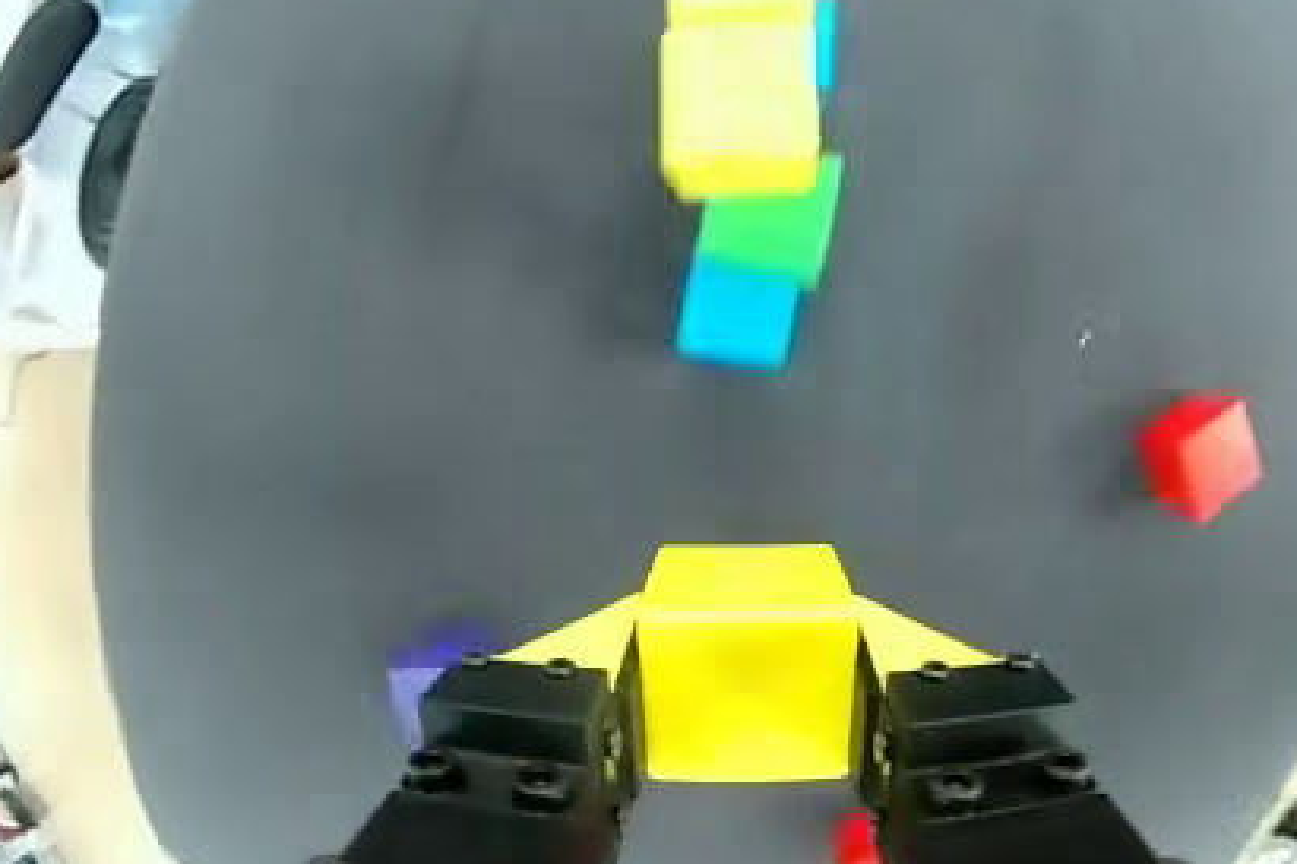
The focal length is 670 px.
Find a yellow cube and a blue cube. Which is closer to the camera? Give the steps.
Yellow cube: at (738, 102), depth ≈ 12.6 cm
Blue cube: at (738, 314), depth ≈ 18.7 cm
Depths: 12.6 < 18.7
Closer to the camera: yellow cube
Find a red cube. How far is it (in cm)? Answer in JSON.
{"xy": [1197, 447], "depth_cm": 17.7}
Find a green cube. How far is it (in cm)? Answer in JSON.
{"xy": [773, 235], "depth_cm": 15.8}
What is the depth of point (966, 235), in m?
0.211
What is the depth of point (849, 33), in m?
0.213
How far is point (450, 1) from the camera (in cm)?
22.2
